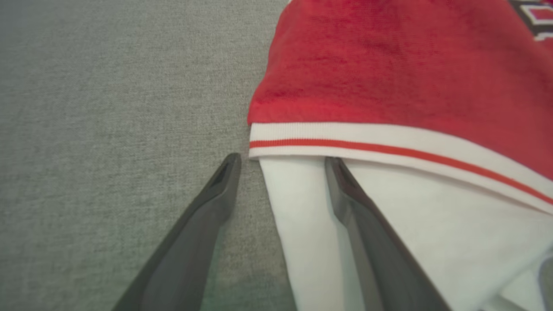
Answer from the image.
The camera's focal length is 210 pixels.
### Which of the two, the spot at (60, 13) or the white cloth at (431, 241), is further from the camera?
The spot at (60, 13)

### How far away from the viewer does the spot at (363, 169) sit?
Approx. 10.1 centimetres

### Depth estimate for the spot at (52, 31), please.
Approx. 14.0 centimetres

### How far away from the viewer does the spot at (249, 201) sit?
Approx. 9.1 centimetres

